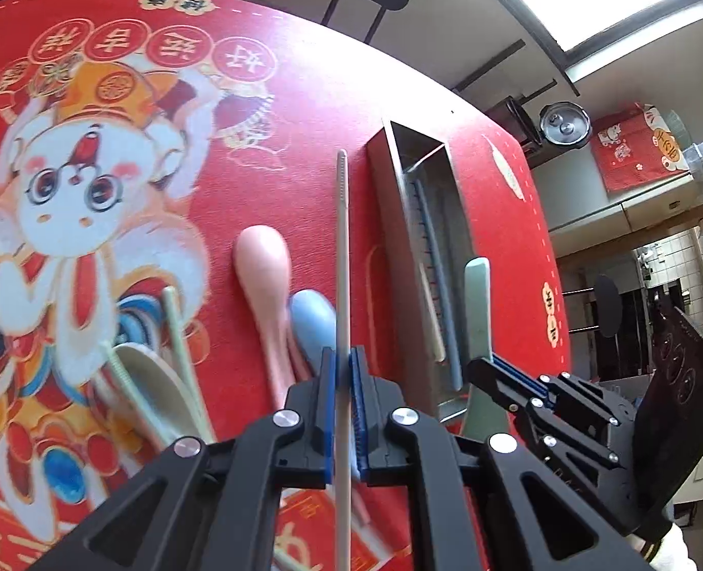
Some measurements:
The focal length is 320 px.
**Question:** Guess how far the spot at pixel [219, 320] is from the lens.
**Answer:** 19.2 cm.

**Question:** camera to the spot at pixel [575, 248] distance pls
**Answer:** 173.4 cm.

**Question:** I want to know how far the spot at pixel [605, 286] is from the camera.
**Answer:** 96.6 cm.

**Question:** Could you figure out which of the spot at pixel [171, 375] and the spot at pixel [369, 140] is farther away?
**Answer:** The spot at pixel [369, 140].

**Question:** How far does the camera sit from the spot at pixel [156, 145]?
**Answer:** 18.8 cm.

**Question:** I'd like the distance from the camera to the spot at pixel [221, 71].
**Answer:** 23.1 cm.

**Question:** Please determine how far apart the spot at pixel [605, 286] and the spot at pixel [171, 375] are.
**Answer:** 139.0 cm.

